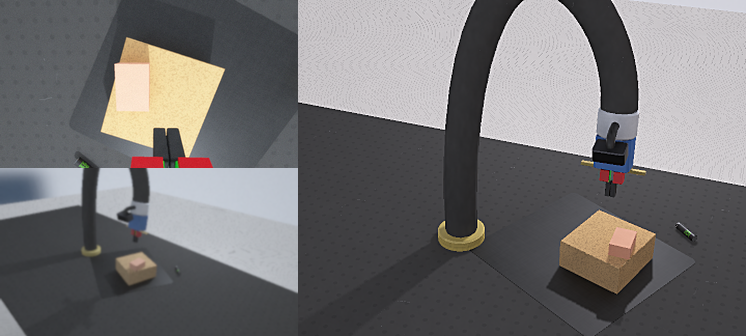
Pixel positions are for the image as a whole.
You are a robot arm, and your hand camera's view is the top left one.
The block near (132, 86) is at a depth of 17.6 cm.
From the lens, the box near (169, 96) is about 20.1 cm away.
The range from the camera to the surface at (34, 20) is 24.7 cm.
From the lens, the surface at (283, 163) is about 27.4 cm away.
The surface at (52, 19) appears at a camera distance of 24.5 cm.
The distance separating the surface at (151, 21) and the box near (169, 96) is roughly 11.5 cm.
